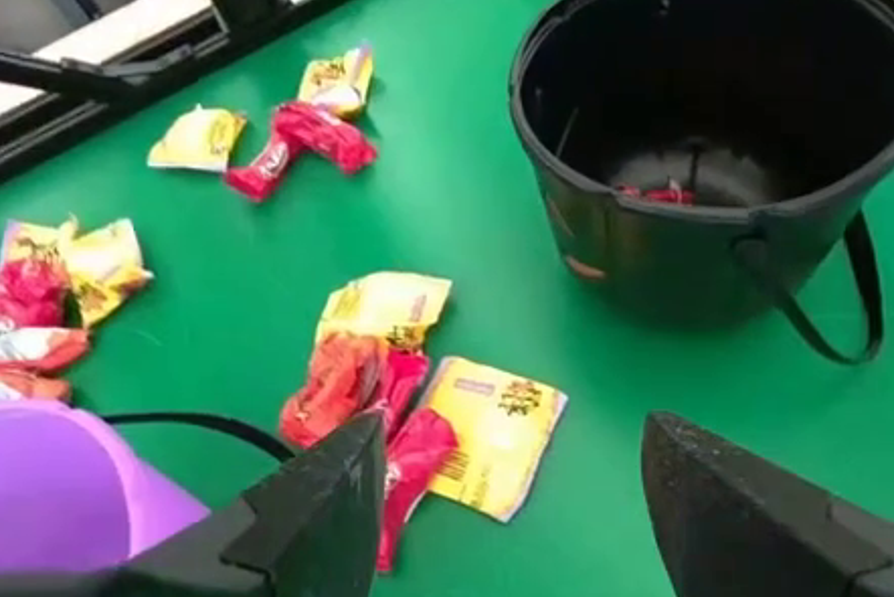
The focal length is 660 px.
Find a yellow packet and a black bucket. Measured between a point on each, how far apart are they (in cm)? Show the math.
Yellow packet: pixel (500, 407), depth ~ 36.8 cm
Black bucket: pixel (729, 90), depth ~ 38.0 cm
Gap in the image plane ~ 22.7 cm
Depth gap = 38.0 - 36.8 = 1.2 cm
Distance = sqrt(gap in the image plane**2 + depth gap**2) = sqrt(22.7**2 + 1.2**2) = 22.7 cm
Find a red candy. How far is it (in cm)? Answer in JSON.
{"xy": [306, 122], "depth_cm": 49.7}
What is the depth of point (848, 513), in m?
0.070
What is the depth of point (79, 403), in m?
0.448
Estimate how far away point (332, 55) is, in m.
0.575
